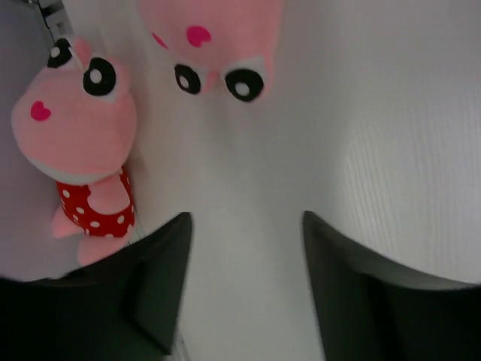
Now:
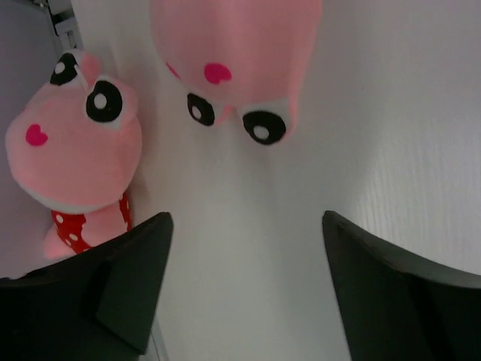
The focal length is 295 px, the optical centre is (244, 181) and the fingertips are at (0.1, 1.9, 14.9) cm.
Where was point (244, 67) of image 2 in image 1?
[221, 25]
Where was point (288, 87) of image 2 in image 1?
[262, 45]
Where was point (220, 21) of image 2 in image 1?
out of view
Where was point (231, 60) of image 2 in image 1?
[208, 20]
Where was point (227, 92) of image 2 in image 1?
[209, 55]
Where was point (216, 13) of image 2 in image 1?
out of view
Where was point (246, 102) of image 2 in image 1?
[227, 62]
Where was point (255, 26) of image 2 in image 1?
out of view
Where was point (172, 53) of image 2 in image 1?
[157, 23]
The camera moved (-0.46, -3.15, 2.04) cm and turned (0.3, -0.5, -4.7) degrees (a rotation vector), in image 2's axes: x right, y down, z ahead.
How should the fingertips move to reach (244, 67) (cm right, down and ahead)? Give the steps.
Match in image 1: (221, 25)
Lens distortion: small
With the camera's turn undone = (221, 25) rotated by (-0.3, 0.5, 4.7) degrees = (236, 26)
Disparity in y = 26 - 67 = -41 px
Pixels from centre = 26 - 181 = -155 px
Depth = (focal length · move down - pixels from centre · move ahead) / disparity = (295 · (-3.15) - (-155) · 2.04) / (-41) = (-929.25 - (-316.2)) / (-41) = -613.05 / (-41) = 15.0 cm
Right of the camera = (x - centre x) · depth / focal length = (244 - 244) · 15.0 / 295 = 0.0 cm
Down from the camera = (y - centre y) · depth / focal length = (67 - 181) · 15.0 / 295 = -5.8 cm
From the fingertips = (right, down, depth) - fingertips = (0.0, -5.8, 15.0) - (0.1, 1.9, 14.9) = (-0.1, -7.7, 0.1) cm
Between the fingers? no
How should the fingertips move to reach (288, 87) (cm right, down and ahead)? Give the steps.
Match in image 1: (262, 45)
Lens distortion: small
With the camera's turn undone = (262, 45) rotated by (-0.3, 0.5, 4.7) degrees = (276, 49)
Disparity in y = 49 - 87 = -38 px
Pixels from centre = 49 - 181 = -132 px
Depth = (focal length · move down - pixels from centre · move ahead) / disparity = (295 · (-3.15) - (-132) · 2.04) / (-38) = (-929.25 - (-269.28)) / (-38) = -659.97 / (-38) = 17.4 cm
Right of the camera = (x - centre x) · depth / focal length = (288 - 244) · 17.4 / 295 = 2.6 cm
Down from the camera = (y - centre y) · depth / focal length = (87 - 181) · 17.4 / 295 = -5.5 cm
From the fingertips = (right, down, depth) - fingertips = (2.6, -5.5, 17.4) - (0.1, 1.9, 14.9) = (2.5, -7.4, 2.5) cm
Between the fingers? no
